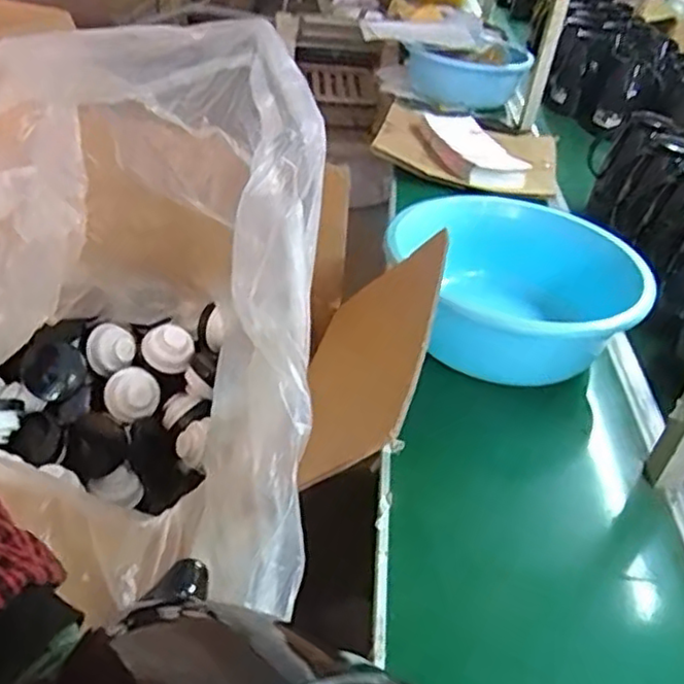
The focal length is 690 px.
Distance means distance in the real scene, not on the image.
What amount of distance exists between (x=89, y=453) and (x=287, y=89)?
513 mm

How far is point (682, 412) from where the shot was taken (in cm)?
77.4

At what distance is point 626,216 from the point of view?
135.2cm

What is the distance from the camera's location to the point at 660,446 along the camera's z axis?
81.1 centimetres

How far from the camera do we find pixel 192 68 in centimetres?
65.4

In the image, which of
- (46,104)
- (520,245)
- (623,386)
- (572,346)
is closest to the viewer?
(46,104)

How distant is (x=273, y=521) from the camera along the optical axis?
591 millimetres

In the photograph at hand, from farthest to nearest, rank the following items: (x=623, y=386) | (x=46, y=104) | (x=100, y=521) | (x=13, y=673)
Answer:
(x=623, y=386) → (x=46, y=104) → (x=100, y=521) → (x=13, y=673)

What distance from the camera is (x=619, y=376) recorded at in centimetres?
101.4

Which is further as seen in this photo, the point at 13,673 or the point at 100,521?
the point at 100,521

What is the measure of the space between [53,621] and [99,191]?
61.7 cm

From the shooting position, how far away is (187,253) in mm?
975

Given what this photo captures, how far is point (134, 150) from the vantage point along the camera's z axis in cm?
77.8

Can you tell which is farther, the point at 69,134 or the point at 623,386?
the point at 623,386

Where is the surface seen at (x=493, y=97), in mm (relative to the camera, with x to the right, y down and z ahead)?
(416, -670, 1887)

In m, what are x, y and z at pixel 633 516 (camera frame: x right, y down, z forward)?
(0.350, 0.210, 0.828)

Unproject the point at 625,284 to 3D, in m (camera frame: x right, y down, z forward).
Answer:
(0.422, -0.085, 1.024)

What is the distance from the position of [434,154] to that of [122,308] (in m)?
0.946

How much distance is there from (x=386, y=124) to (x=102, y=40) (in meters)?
1.165

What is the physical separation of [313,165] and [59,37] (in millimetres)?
271

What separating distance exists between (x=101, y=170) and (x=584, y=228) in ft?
2.324

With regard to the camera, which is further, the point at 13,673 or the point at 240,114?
the point at 240,114

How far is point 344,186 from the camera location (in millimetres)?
880
